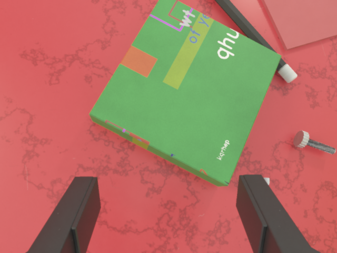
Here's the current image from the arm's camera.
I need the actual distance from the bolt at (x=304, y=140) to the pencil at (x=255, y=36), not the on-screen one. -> 10.0 cm
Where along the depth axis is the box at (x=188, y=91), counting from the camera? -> 20.3 cm
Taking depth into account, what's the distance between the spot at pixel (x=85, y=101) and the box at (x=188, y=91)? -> 8.2 cm
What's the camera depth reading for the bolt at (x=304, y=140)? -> 21.9 cm
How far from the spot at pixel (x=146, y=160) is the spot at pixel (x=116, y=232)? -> 5.6 cm
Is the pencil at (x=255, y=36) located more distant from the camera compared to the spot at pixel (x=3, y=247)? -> yes
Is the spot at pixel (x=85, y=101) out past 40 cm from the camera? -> no
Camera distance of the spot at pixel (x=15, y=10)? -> 22.4 cm
